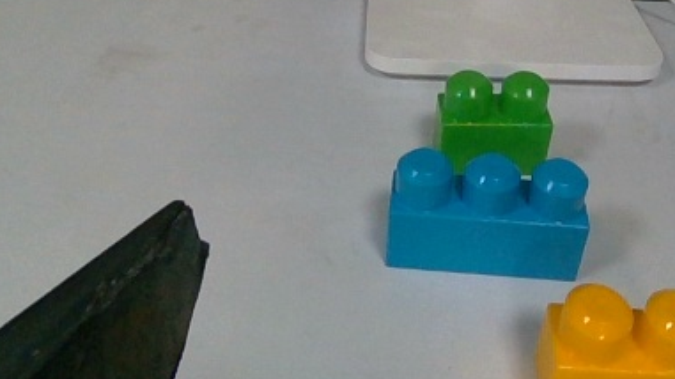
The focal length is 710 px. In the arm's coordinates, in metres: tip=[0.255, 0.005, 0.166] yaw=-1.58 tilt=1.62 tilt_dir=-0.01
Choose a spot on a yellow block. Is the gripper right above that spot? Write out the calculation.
Yellow block: pixel (629, 360)
Going straight down, the gripper lands: below the image
Offset right in the image: about 0.074 m
Offset up in the image: about 0.110 m
Image right, in the arm's axes = (cos(yaw), sin(yaw)) = (cos(-1.58), sin(-1.58)) = (-0.009, -1.000)
Image up, in the arm's axes = (-sin(yaw), cos(yaw)) = (1.000, -0.009)
Move = offset right * image right + offset up * image up = 0.074 * (-0.009, -1.000) + 0.110 * (1.000, -0.009) = (0.109, -0.075) m
Goal = tip + move = (0.255, 0.005) + (0.109, -0.075) = (0.364, -0.070) m
Length of the move = sqrt(0.109^2 + (-0.075)^2) = 0.132 m
Lined up (within 0.02 m)? 0.132 >= 0.02, so no
